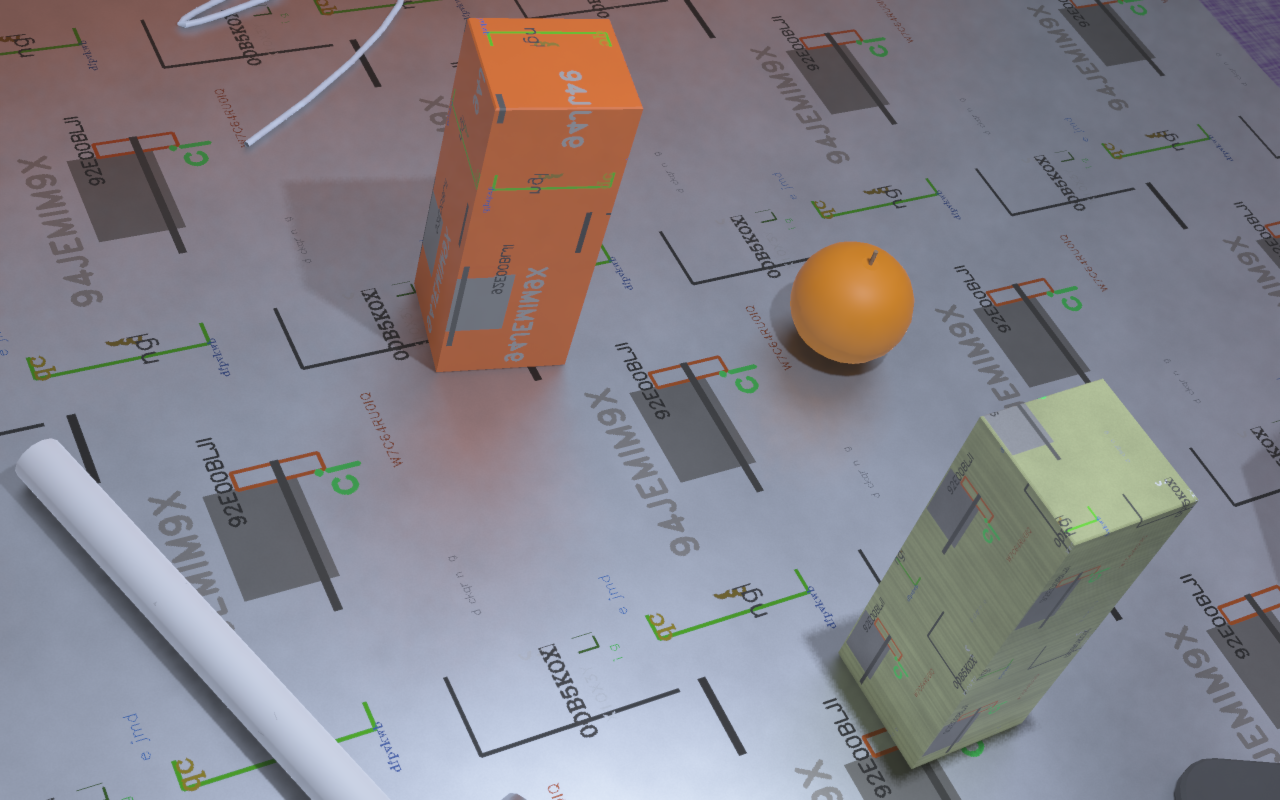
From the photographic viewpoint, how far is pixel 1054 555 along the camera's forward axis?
752mm

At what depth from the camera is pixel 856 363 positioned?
1038mm

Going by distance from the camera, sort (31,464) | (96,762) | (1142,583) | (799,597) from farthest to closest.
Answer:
1. (1142,583)
2. (799,597)
3. (31,464)
4. (96,762)

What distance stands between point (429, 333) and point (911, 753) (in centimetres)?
34.3

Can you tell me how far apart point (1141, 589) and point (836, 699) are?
8.17 inches

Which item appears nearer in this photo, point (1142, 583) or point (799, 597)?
point (799, 597)

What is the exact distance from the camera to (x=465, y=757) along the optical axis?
83.5 cm

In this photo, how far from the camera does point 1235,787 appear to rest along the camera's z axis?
91.4cm

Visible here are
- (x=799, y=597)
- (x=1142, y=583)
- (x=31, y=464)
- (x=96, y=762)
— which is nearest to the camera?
(x=96, y=762)

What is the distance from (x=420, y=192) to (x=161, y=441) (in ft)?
0.785

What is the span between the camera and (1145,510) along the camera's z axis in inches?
29.90

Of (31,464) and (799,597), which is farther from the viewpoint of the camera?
(799,597)

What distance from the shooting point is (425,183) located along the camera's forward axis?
1067mm

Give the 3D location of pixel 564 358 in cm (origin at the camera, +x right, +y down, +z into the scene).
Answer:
(-4.2, -2.3, 99.7)

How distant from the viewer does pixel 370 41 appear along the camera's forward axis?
113.1 cm

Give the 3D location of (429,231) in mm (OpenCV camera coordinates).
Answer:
(-114, -91, 971)

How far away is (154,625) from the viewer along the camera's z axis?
830mm

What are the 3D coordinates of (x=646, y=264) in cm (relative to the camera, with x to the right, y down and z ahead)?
(0.4, -8.1, 106.7)

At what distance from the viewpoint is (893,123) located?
120.6 centimetres

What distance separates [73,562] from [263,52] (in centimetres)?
38.9

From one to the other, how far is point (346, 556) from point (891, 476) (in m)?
0.312

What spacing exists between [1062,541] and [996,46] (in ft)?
2.077
